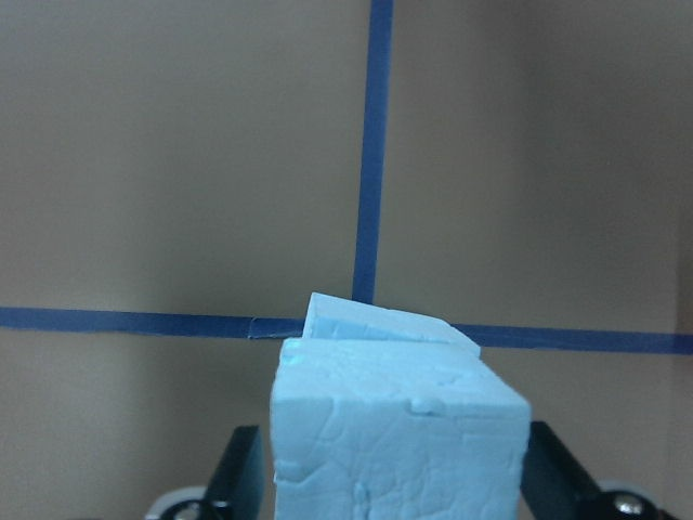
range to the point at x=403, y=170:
9 inches
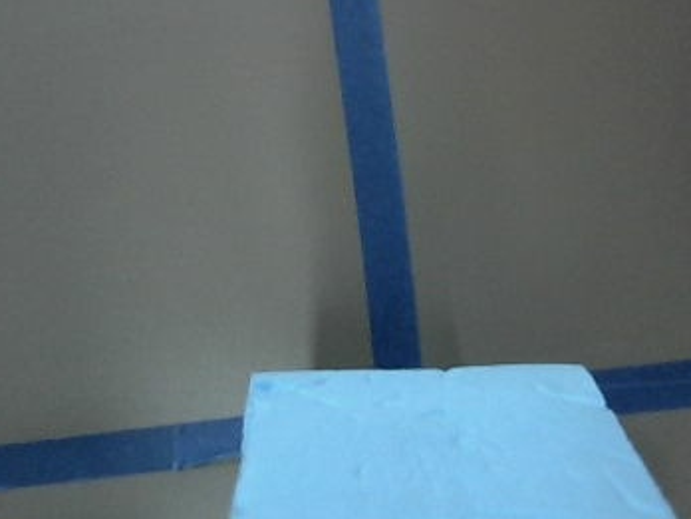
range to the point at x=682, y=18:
7 inches
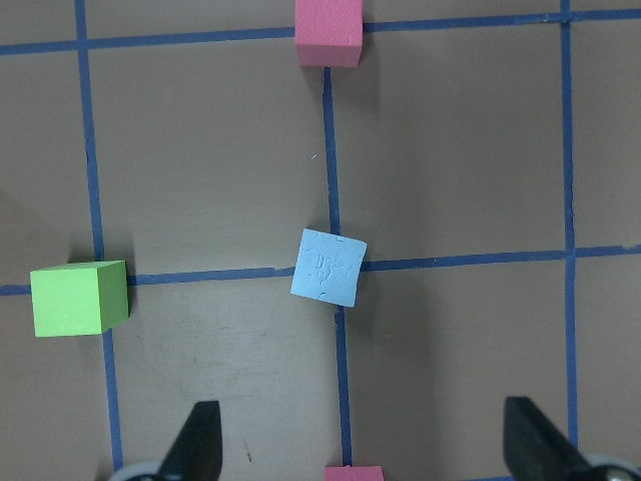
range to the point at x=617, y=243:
19 inches
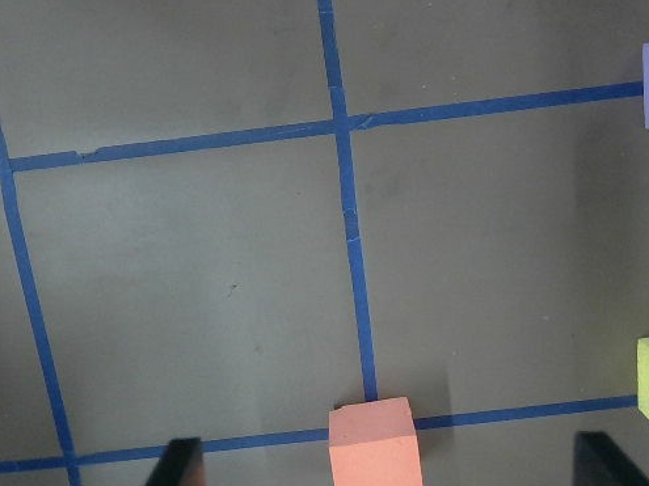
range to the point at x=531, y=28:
16 inches
